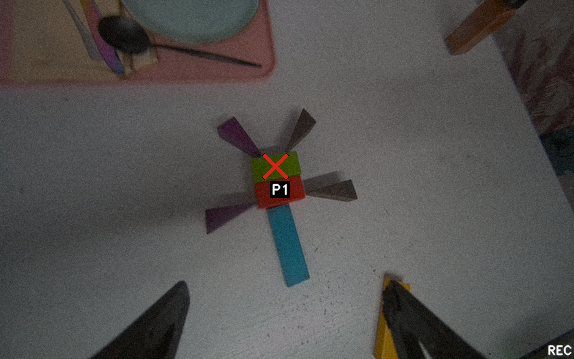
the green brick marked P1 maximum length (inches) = 2.4
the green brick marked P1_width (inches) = 1.2
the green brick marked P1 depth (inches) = 10.0
